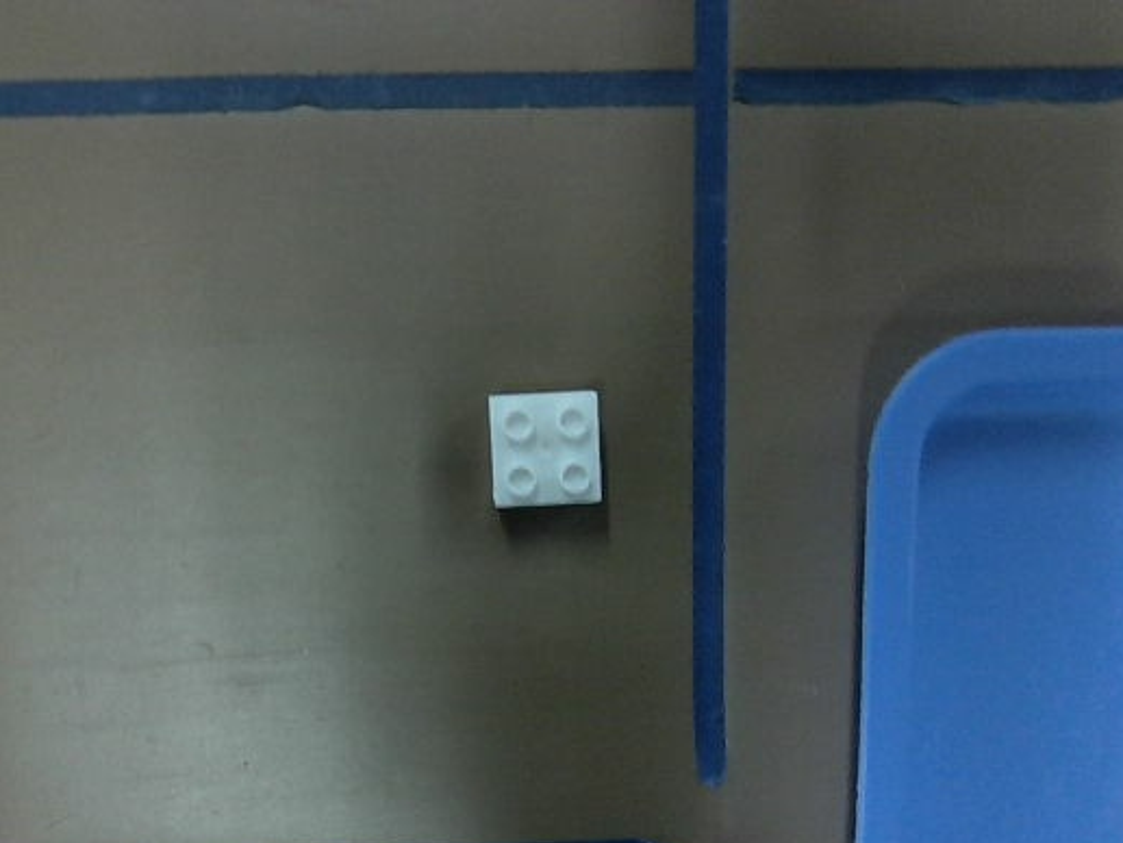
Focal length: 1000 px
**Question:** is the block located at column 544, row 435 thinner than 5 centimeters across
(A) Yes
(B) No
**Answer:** A

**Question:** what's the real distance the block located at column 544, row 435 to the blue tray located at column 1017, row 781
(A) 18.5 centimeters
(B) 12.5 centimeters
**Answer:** A

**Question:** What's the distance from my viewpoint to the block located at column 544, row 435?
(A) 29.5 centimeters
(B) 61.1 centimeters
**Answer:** A

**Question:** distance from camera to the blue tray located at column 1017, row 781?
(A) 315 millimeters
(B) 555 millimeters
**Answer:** A

